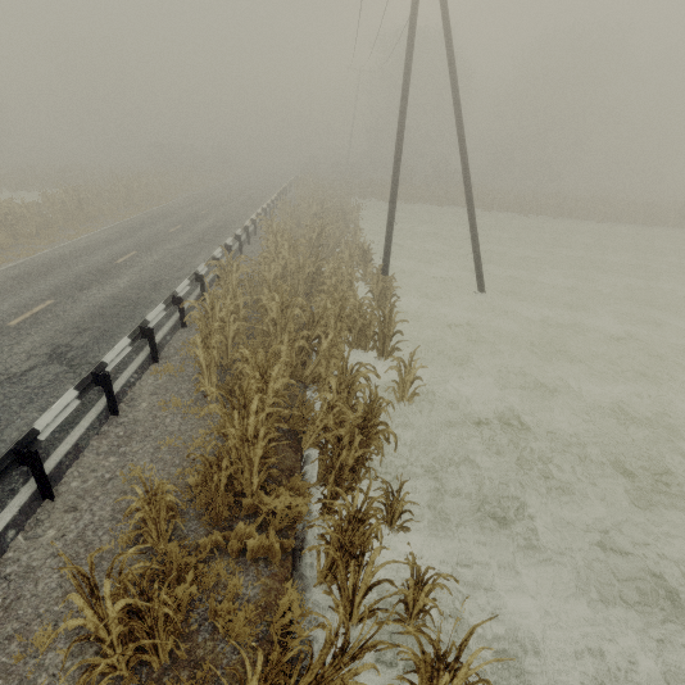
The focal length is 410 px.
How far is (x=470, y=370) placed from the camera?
36.0 feet

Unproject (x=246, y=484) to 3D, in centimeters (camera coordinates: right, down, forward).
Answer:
(-136, 204, 583)

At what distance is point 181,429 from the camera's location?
735cm

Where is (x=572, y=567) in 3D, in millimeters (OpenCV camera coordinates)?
(3311, 3244, 5741)

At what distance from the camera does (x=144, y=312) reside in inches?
455

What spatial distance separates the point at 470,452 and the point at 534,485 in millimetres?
1244

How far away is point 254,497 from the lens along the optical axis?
5647mm

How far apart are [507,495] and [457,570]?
1.89 metres

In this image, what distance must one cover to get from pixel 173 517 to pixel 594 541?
625cm

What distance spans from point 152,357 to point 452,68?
40.3 ft

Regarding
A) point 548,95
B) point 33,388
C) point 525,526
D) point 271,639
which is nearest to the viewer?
point 271,639

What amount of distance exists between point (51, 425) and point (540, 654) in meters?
7.29

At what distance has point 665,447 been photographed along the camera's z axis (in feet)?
27.5

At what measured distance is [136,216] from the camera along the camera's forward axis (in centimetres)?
2498

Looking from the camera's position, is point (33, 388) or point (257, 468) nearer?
point (257, 468)

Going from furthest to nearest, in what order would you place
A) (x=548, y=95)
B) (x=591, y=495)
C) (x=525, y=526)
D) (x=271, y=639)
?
(x=548, y=95), (x=591, y=495), (x=525, y=526), (x=271, y=639)

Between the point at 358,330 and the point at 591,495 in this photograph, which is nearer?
the point at 591,495

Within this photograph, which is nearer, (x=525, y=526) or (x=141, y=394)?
(x=525, y=526)

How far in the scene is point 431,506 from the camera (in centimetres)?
663

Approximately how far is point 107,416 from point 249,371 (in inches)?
121

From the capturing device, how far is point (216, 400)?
8179mm
